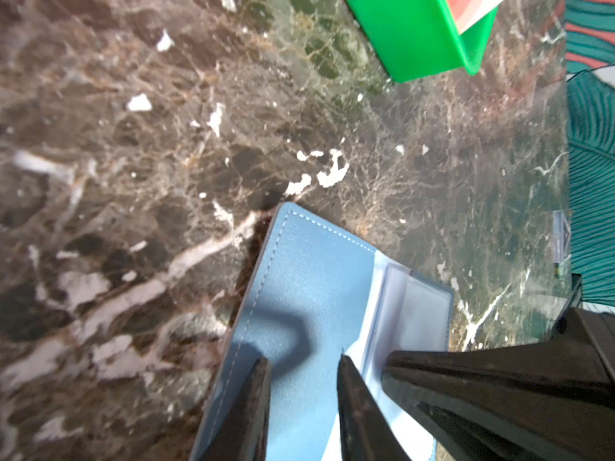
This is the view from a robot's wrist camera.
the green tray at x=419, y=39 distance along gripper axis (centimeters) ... 7.7
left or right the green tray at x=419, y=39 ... right
